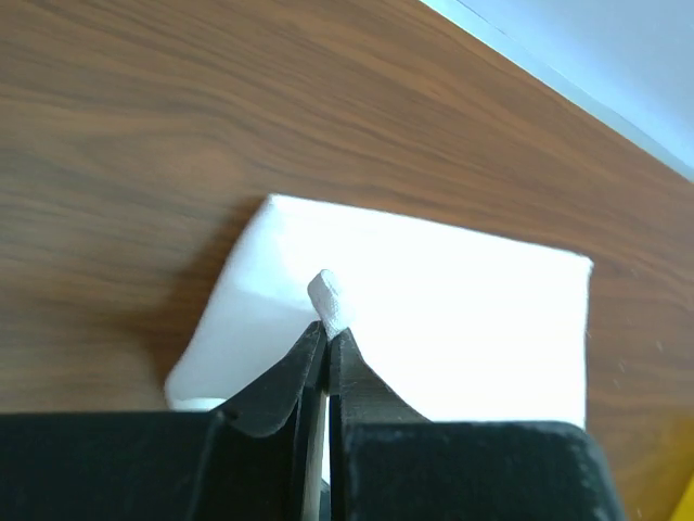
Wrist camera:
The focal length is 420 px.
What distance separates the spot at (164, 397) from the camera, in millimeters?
207 mm.
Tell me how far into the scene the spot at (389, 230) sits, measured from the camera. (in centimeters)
28.1 cm.
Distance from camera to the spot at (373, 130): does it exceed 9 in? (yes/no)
Yes.
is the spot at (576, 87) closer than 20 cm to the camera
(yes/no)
No.
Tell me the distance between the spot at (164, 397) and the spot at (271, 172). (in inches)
5.1 in.
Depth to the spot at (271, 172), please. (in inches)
9.4 in.
